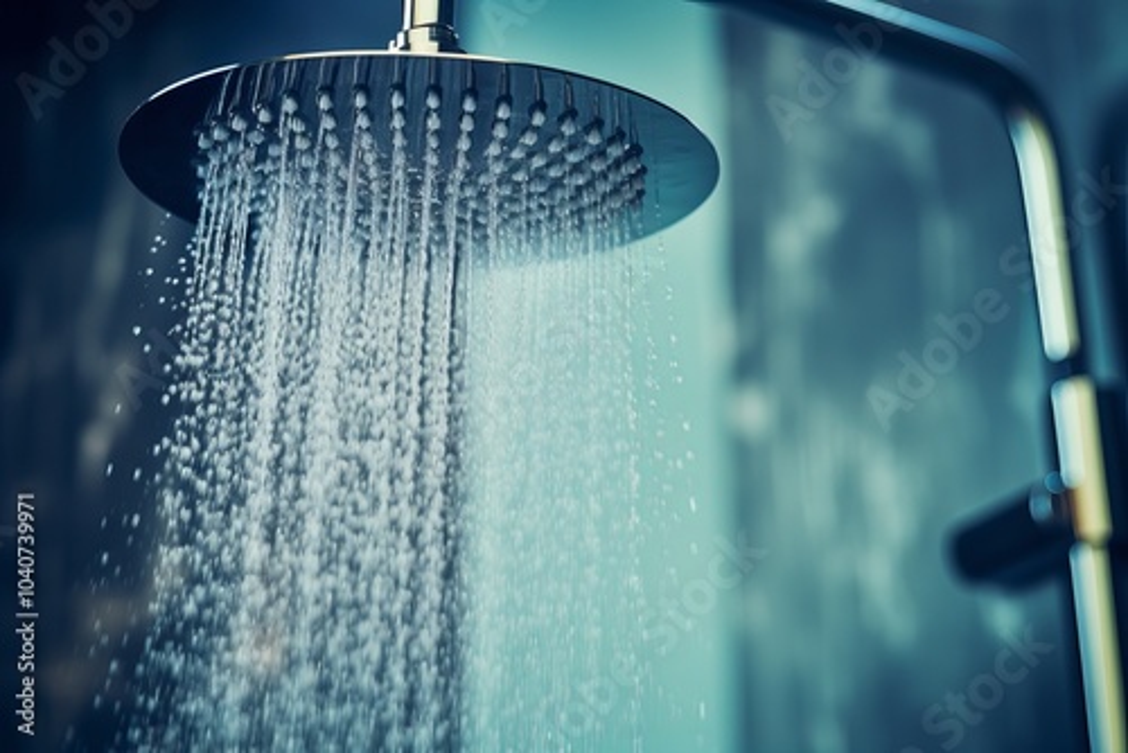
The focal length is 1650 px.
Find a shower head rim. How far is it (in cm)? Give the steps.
Pixel: (186, 208)
Endpoints: (122, 127), (709, 140)
Span in the image = √((709 − 122)² + (140 − 127)²) = 587 px
Actual span ≈ 25.0 cm
Distance from the camera = focal length × actual span / span in the image = 1650 × 25.0 / 587 = 70.3 cm
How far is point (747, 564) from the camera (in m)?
1.091
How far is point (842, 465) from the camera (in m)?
1.018
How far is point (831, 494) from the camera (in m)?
1.030
